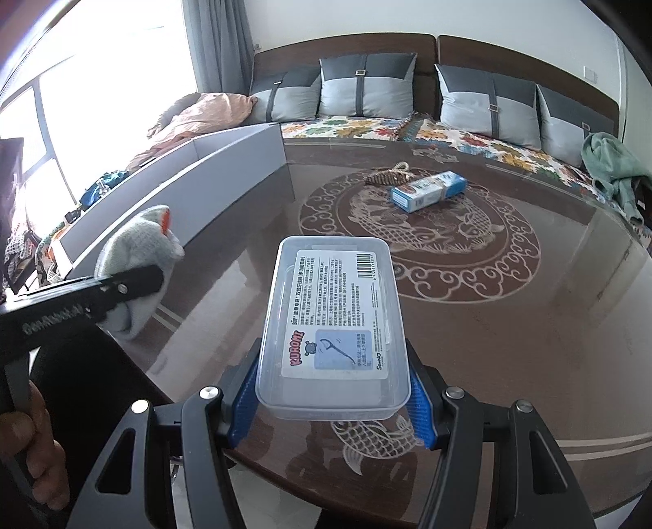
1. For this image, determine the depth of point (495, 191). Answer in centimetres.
It's roughly 37.5 cm from the lens.
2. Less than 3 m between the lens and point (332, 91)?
Yes.
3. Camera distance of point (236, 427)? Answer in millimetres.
It's about 66 mm away.
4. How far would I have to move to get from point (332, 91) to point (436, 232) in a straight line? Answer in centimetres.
They're about 133.7 cm apart.
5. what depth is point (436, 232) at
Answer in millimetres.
It's 300 mm away.
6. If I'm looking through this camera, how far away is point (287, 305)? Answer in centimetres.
Point (287, 305) sits about 10.6 cm away.
